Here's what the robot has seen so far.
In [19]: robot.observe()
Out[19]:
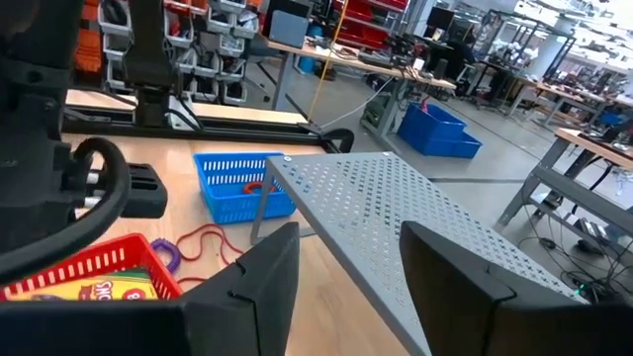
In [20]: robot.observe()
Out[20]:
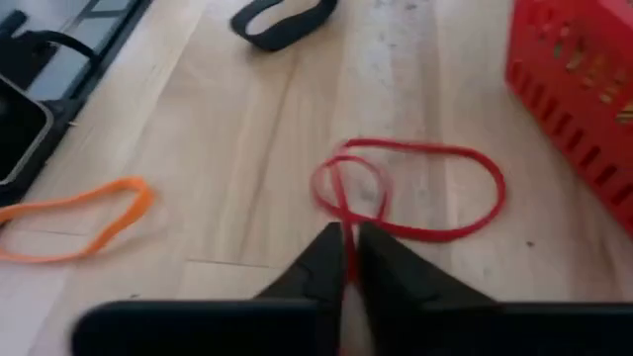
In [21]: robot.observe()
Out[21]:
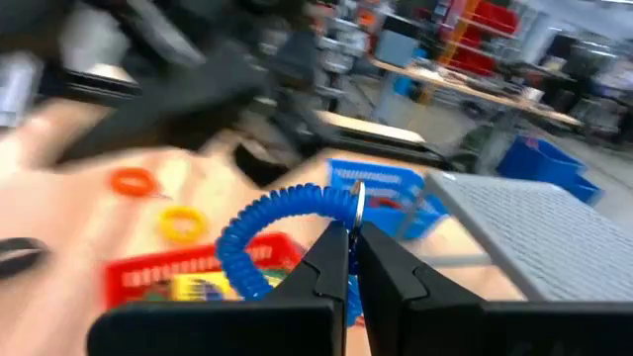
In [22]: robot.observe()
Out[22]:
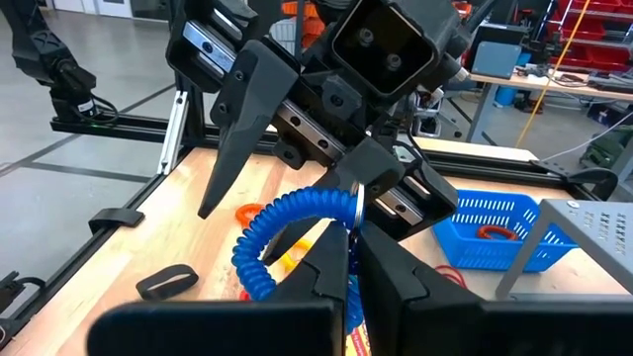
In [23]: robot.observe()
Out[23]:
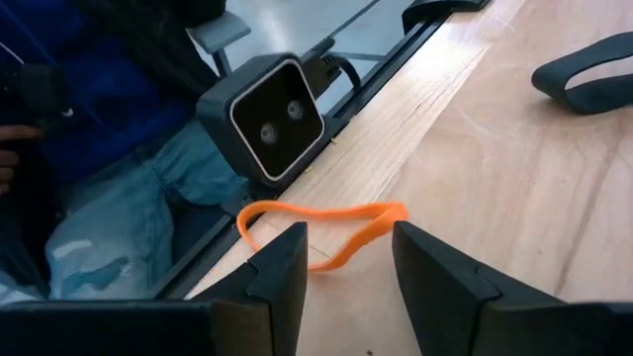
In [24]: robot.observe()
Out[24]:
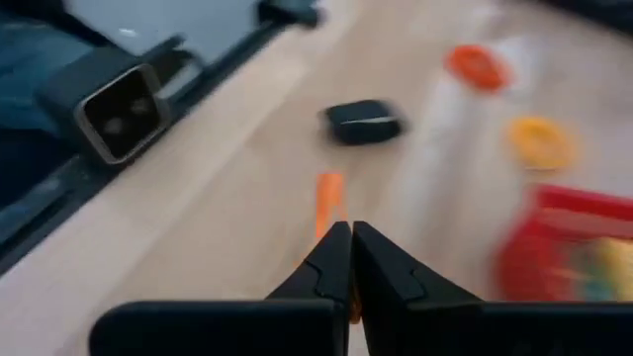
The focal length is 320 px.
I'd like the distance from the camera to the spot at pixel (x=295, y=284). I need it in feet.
0.2 ft.

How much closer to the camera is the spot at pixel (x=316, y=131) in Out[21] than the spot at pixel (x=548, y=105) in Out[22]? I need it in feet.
12.9 ft.

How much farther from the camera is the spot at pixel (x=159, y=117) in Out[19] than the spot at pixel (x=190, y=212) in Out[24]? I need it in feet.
1.3 ft.

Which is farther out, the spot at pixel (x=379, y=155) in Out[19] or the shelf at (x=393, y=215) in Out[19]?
The spot at pixel (x=379, y=155) in Out[19].

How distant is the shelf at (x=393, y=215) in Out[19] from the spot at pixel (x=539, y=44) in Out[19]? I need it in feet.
18.0 ft.

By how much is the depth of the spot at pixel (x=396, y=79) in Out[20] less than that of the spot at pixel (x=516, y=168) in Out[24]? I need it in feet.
0.3 ft.

